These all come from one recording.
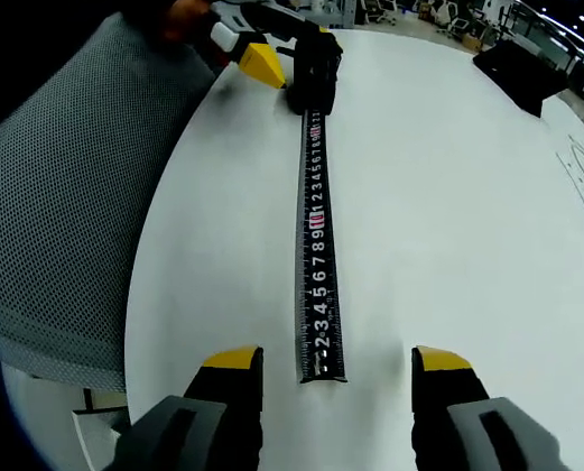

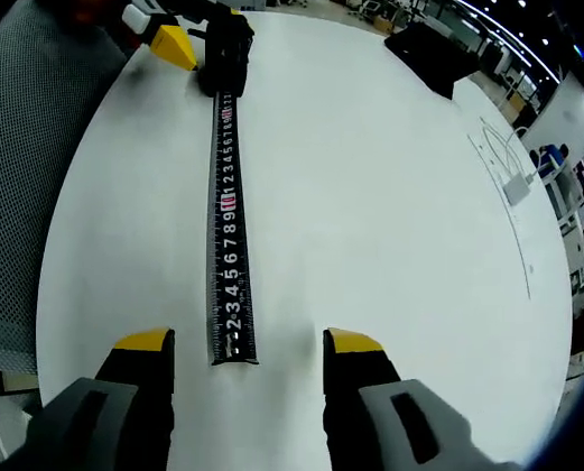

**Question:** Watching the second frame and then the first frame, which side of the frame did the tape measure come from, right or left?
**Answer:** left

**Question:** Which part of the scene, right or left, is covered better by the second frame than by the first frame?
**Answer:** right

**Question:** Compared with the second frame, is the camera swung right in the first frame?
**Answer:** no

